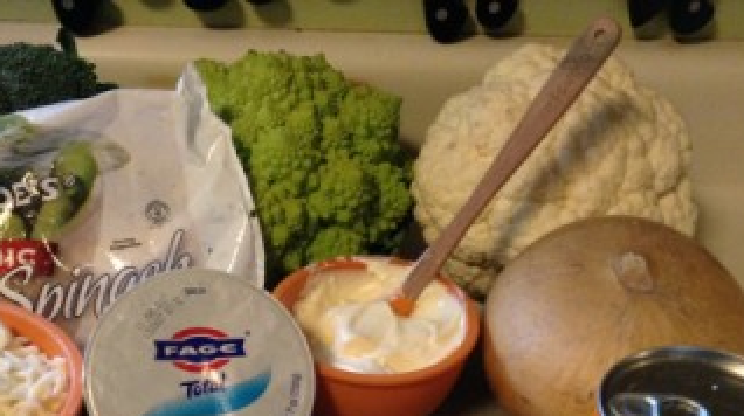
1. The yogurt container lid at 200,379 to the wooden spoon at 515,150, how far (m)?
0.161 metres
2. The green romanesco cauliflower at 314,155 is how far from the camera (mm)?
640 millimetres
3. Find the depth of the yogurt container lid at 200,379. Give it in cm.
56.2 centimetres
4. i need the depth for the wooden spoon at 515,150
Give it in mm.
591 millimetres
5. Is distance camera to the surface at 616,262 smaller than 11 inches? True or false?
False
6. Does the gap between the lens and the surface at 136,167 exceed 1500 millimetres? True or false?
False
